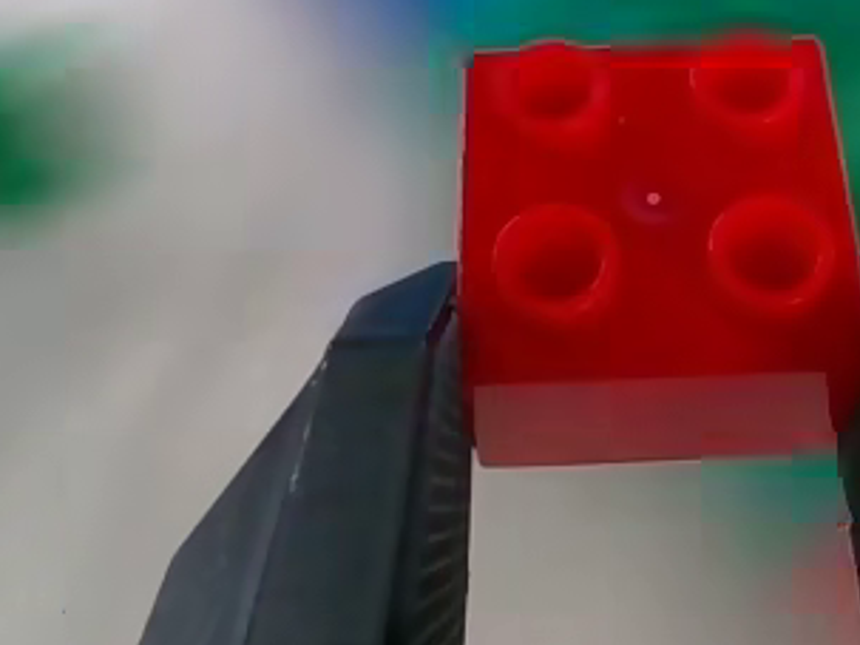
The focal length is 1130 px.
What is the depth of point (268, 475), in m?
0.066
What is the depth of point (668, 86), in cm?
9.5
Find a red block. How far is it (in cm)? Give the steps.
Location: (659, 248)
Endpoints: (655, 46), (667, 458)
Span in the image = √((667 − 655)² + (458 − 46)²) = 412 px
Real span ≈ 3.5 cm
Depth = focal length × real span / span in the image = 1130 × 3.5 / 412 = 9.6 cm
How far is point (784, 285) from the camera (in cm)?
8.6
